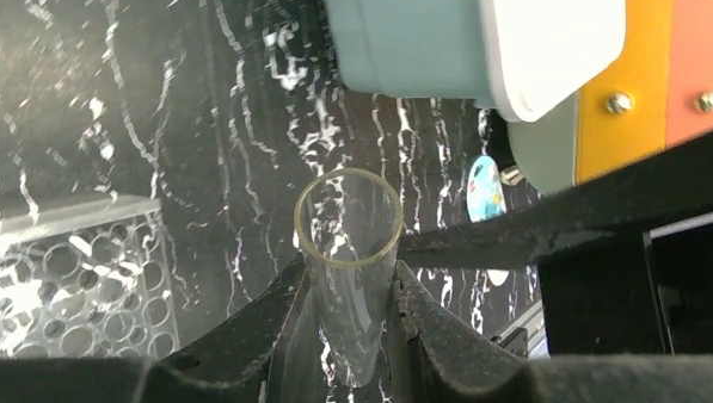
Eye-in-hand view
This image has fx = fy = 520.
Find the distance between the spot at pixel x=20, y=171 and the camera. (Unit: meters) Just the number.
0.234
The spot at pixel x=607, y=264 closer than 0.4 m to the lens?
yes
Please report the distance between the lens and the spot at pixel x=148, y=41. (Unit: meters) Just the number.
0.276
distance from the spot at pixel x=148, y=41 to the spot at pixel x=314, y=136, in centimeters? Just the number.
13.4
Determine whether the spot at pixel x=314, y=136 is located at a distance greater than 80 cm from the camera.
no
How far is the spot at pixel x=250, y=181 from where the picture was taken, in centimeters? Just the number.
33.5
